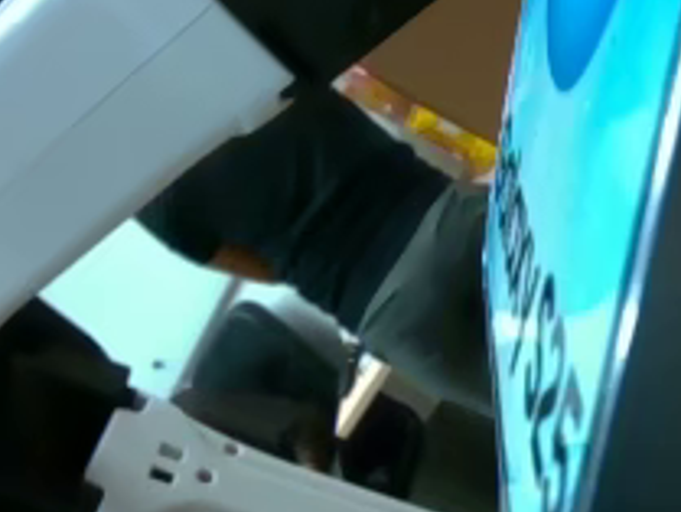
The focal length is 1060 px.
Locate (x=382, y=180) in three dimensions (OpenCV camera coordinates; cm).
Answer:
(8.1, -12.8, 187.1)

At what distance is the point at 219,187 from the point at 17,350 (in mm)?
1494

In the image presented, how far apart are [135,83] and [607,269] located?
22.5 cm

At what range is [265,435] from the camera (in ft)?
8.516

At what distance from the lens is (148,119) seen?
265 millimetres

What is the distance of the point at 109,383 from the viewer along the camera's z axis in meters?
0.384

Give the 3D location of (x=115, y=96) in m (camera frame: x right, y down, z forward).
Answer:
(-0.050, -0.036, 0.263)

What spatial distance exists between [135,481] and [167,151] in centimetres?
14.3

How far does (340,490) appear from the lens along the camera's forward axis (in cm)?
38.7

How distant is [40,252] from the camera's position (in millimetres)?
297

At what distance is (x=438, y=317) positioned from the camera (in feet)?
6.025

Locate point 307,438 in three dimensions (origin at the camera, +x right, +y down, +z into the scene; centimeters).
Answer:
(-6.8, 43.3, 253.0)

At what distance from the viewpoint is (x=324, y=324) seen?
2700 mm

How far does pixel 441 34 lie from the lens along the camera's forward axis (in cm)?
86.2

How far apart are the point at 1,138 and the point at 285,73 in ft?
0.246

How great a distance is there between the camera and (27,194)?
285 mm
